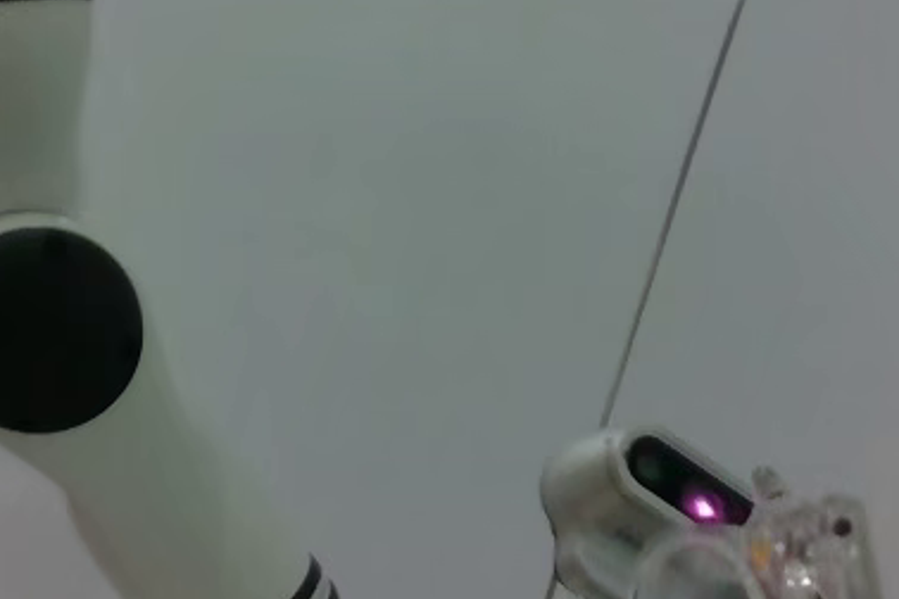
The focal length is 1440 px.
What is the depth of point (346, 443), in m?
0.702
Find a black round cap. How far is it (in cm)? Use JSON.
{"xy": [34, 312], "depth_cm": 39.0}
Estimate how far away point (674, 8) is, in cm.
73.6
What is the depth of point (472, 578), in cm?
69.9
